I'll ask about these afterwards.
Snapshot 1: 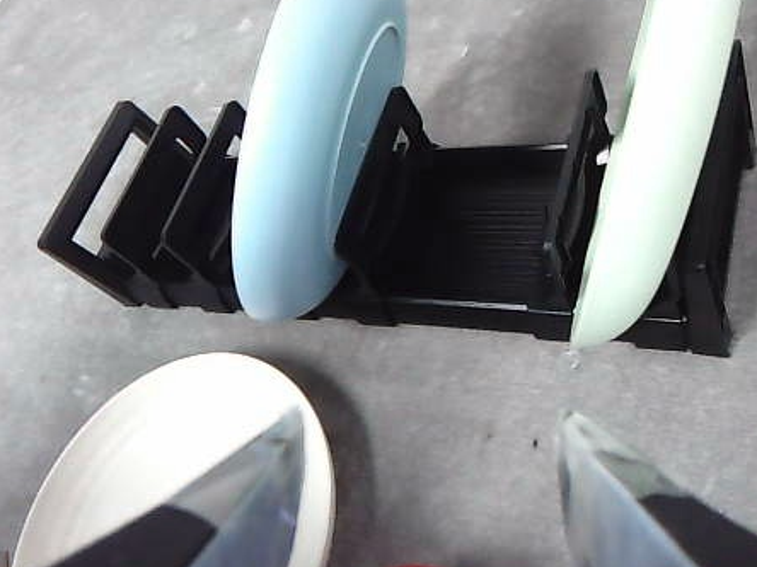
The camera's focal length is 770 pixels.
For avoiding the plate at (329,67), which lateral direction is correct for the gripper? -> Right.
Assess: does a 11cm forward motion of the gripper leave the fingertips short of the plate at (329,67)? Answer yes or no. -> Yes.
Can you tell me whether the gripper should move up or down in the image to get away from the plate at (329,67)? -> Down.
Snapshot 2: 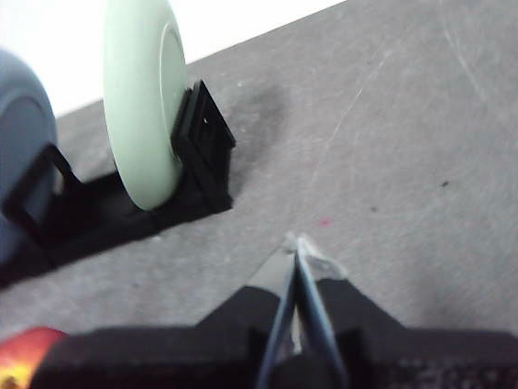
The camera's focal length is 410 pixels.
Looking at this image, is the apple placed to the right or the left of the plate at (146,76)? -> Left.
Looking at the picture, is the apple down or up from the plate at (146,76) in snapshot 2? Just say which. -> Down.
